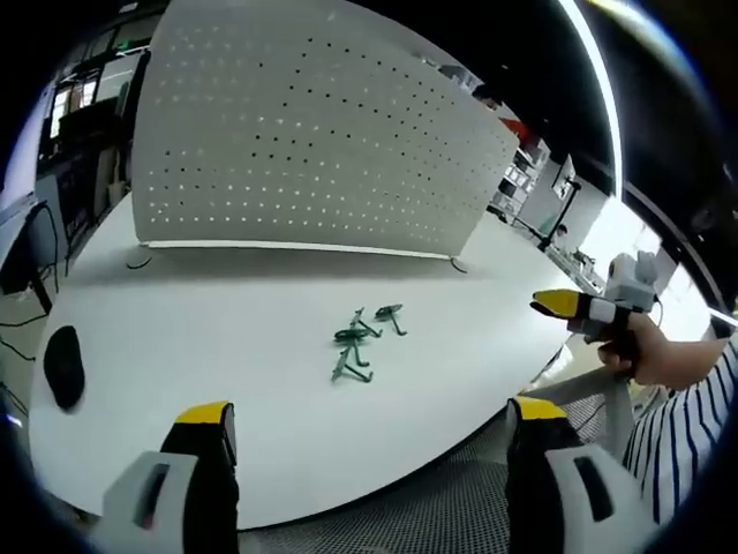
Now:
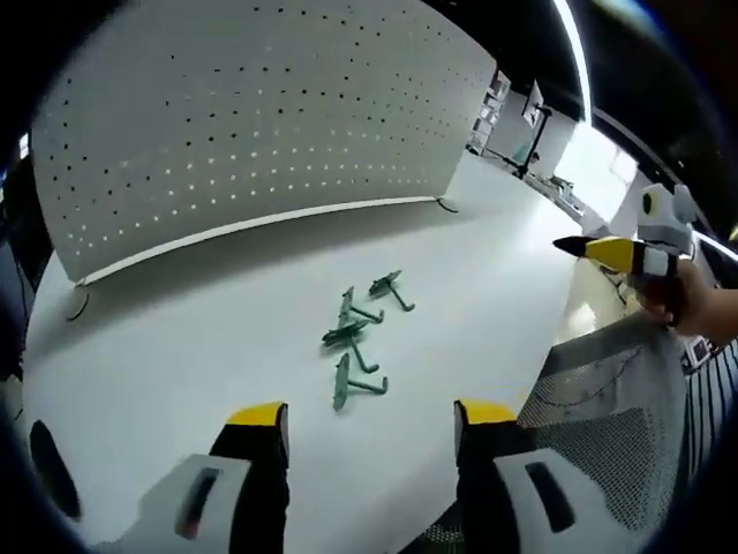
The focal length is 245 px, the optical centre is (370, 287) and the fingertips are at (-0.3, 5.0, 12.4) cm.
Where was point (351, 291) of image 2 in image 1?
[361, 310]
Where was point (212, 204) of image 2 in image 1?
[258, 222]
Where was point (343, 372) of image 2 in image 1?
[343, 358]
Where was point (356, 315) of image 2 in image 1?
[362, 327]
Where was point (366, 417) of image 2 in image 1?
[352, 394]
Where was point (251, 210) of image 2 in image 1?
[291, 235]
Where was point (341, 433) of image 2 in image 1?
[332, 398]
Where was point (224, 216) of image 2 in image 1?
[268, 233]
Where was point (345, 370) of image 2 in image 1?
[344, 357]
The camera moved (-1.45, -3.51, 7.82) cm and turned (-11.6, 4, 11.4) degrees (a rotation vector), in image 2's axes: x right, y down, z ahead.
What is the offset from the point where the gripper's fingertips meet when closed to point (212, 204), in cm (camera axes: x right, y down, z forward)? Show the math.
Same point in image 1: (258, 222)
Lens distortion: too large to triangulate
Depth ≈ 23.6 cm
Right of the camera ≈ -18.9 cm
Down from the camera ≈ -9.9 cm
Offset = (right, down, depth) - fingertips = (-18.9, -9.9, 23.6) - (-0.3, 5.0, 12.4) = (-18.6, -14.9, 11.2) cm
Would the fingertips close on that exact spot? no
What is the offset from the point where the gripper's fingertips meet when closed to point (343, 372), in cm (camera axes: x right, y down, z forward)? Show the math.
Same point in image 1: (343, 358)
Lens distortion: small
With the camera's turn undone = (343, 358) rotated by (11.6, -4, -11.4) degrees = (336, 313)
Parallax in y = 313 - 372 = -59 px
Pixels from centre = 313 - 287 = 26 px
Depth = (focal length * move down - pixels from centre * move ahead) / parallax = (245 * (-3.51) - 26 * 7.82) / (-59) = (-859.95 - 203.32) / (-59) = -1063.27 / (-59) = 18.0 cm
Right of the camera ≈ -2.1 cm
Down from the camera ≈ 6.5 cm
Offset = (right, down, depth) - fingertips = (-2.1, 6.5, 18.0) - (-0.3, 5.0, 12.4) = (-1.8, 1.5, 5.6) cm
Would the fingertips close on that exact spot? no
